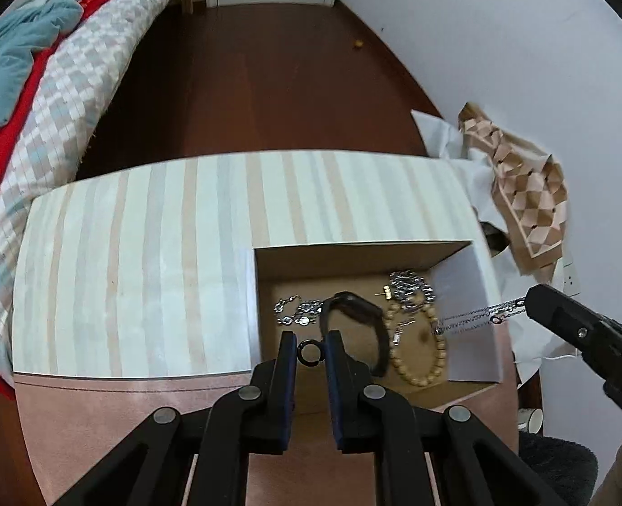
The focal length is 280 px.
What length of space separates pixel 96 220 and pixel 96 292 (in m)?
0.077

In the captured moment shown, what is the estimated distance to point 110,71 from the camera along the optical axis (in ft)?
1.099

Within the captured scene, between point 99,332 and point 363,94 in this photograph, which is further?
point 363,94

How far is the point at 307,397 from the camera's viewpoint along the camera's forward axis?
0.202m

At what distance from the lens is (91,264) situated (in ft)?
0.674

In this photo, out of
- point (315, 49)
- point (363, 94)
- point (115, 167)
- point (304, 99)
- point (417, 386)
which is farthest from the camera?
point (315, 49)

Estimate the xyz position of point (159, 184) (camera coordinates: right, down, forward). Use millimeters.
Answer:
(-154, -71, 247)

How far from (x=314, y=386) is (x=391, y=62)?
4.999 feet

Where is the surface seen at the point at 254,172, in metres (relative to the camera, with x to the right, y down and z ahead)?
(-0.057, -0.082, 0.269)

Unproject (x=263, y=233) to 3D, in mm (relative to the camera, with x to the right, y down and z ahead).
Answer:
(-43, -17, 247)

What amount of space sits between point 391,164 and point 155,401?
1.120 ft

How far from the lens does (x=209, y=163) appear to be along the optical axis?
0.868 feet

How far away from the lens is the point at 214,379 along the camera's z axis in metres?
0.195

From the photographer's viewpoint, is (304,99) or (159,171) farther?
(304,99)

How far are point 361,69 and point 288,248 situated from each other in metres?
1.339

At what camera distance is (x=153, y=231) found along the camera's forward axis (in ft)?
0.750

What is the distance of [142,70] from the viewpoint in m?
0.927

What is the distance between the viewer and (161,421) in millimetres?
61

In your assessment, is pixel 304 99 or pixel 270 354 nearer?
pixel 270 354

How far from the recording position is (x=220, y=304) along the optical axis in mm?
218

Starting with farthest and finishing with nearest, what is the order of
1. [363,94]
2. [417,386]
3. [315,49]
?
[315,49] > [363,94] > [417,386]

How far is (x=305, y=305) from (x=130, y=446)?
0.184 metres

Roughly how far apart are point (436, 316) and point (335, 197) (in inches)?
6.07
